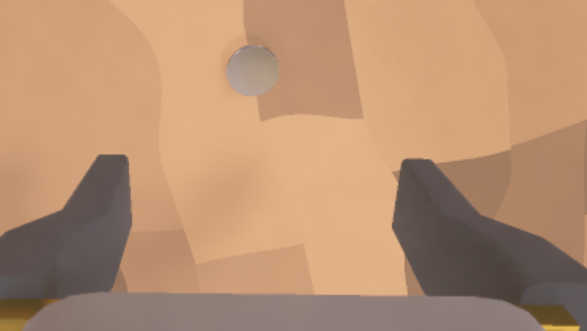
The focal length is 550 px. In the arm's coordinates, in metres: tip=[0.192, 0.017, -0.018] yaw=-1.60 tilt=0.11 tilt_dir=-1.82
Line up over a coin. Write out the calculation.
Coin: pixel (252, 70)
Going straight down, the gripper lands at: (238, 113)
Error right in the picture ~ 0.005 m
Error up in the picture ~ 0.017 m
Picture right, in the arm's axes = (cos(yaw), sin(yaw)) = (cos(-1.60), sin(-1.60)) = (-0.029, -1.000)
Picture up, in the arm's axes = (-sin(yaw), cos(yaw)) = (1.000, -0.029)
Move = error right * picture right + error up * picture up = 0.005 * (-0.029, -1.000) + 0.017 * (1.000, -0.029) = (0.017, -0.005) m
Target = tip + move = (0.192, 0.017) + (0.017, -0.005) = (0.209, 0.012) m
Distance to move = sqrt(0.017**2 + (-0.005)**2) = 0.018 m
Lined up already (within 0.02 m)? 0.018 < 0.02, so yes
